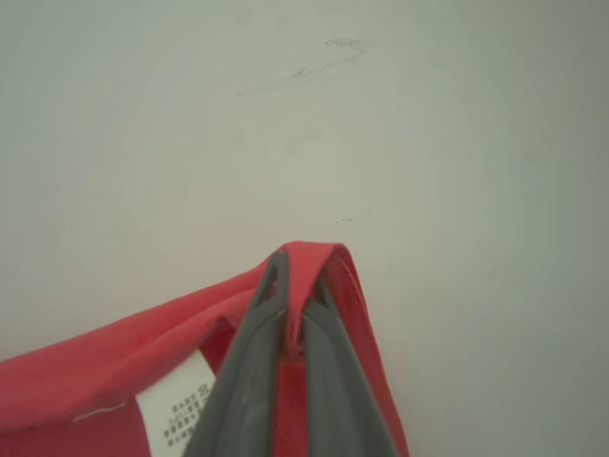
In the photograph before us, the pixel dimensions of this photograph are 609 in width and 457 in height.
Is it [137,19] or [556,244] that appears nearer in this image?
[556,244]

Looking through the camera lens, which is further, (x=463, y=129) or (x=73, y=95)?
(x=73, y=95)

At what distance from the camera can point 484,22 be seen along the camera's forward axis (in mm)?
217

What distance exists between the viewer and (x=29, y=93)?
25.2cm

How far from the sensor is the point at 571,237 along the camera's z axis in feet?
0.643

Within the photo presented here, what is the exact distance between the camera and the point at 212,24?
9.51 inches

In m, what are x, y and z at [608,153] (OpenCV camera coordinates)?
(0.197, -0.049, 0.196)

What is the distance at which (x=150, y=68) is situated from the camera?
24.3 cm

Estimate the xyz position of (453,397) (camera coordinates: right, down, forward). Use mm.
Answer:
(100, 113, 198)

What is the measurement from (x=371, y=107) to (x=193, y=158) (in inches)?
5.18

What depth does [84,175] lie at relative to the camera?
0.240m

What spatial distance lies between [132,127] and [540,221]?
296mm

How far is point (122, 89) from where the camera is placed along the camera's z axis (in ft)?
0.799

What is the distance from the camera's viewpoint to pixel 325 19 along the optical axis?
0.233 m

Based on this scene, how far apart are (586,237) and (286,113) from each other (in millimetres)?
217

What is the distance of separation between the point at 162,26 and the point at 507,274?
30.8 centimetres
